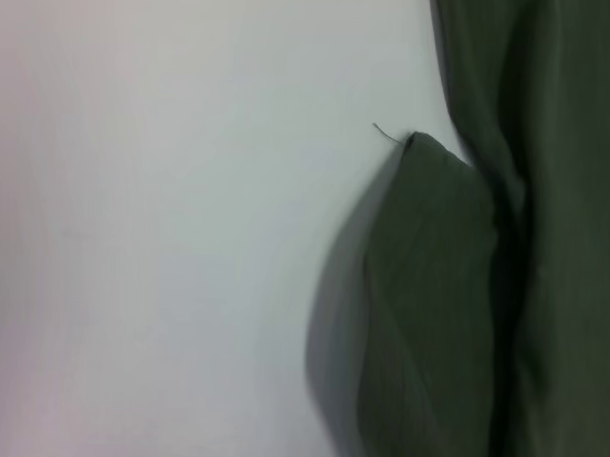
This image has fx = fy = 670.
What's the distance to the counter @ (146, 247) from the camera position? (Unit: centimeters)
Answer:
18.2 centimeters
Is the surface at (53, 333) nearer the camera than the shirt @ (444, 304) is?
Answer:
yep
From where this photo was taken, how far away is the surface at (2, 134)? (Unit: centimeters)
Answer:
17.2 centimeters
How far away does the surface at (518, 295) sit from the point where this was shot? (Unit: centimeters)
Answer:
24.2 centimeters
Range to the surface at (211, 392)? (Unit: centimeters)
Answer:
18.2 centimeters
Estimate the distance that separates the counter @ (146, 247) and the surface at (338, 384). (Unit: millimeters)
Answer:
70 millimeters
